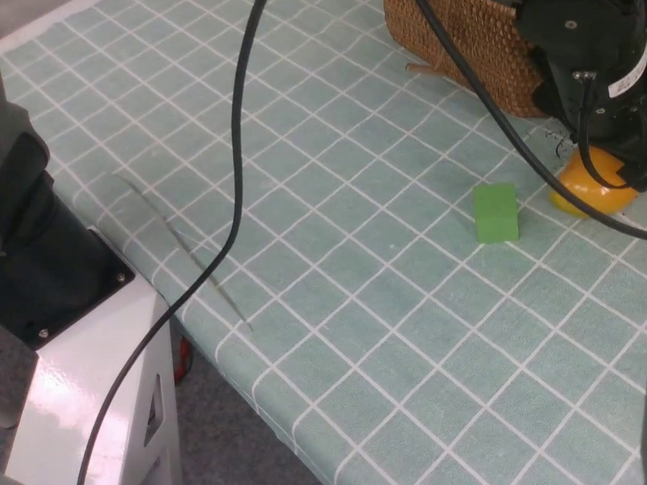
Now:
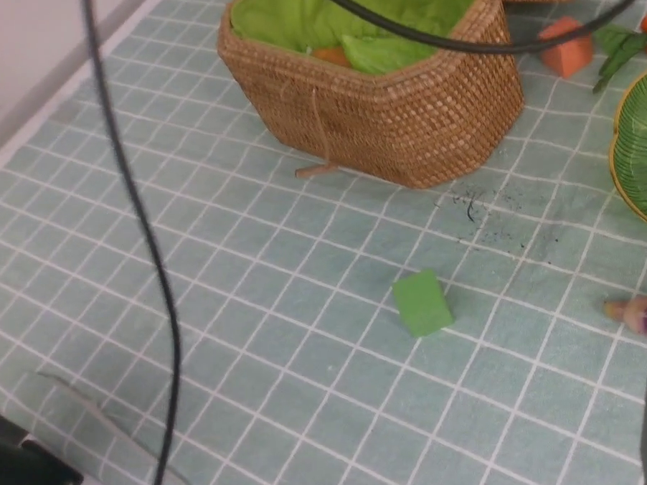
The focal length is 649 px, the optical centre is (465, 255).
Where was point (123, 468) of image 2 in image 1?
[176, 276]
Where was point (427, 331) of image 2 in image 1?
[491, 240]
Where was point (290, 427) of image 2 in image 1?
[343, 286]
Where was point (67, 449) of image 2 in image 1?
[127, 246]
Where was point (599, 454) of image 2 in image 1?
[626, 387]
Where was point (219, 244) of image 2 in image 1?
[313, 112]
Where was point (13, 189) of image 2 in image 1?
[127, 11]
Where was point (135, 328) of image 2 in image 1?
[215, 162]
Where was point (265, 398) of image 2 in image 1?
[325, 255]
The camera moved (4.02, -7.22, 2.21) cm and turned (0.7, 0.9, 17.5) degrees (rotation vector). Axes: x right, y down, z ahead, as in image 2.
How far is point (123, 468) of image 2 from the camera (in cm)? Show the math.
In image 1: (176, 276)
Lens distortion: small
With the camera's turn undone = (176, 276) rotated by (-0.7, -0.9, -17.5) degrees = (185, 372)
Shift in y = 372 - 468 = -96 px
Pixels from centre = 372 - 255 = 117 px
Depth = (focal length * move down - pixels from centre * move ahead) / shift = (649 * (-7.22) - 117 * 2.21) / (-96) = (-4685.78 - 258.57) / (-96) = -4944.35 / (-96) = 51.5 cm
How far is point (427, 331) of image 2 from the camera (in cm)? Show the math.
In image 1: (491, 240)
Lens distortion: small
With the camera's turn undone = (491, 240) rotated by (-0.7, -0.9, -17.5) degrees = (476, 242)
Shift in y = 242 - 331 = -89 px
Pixels from centre = 242 - 255 = -13 px
Depth = (focal length * move down - pixels from centre * move ahead) / shift = (649 * (-7.22) - (-13) * 2.21) / (-89) = (-4685.78 - (-28.73)) / (-89) = -4657.05 / (-89) = 52.3 cm
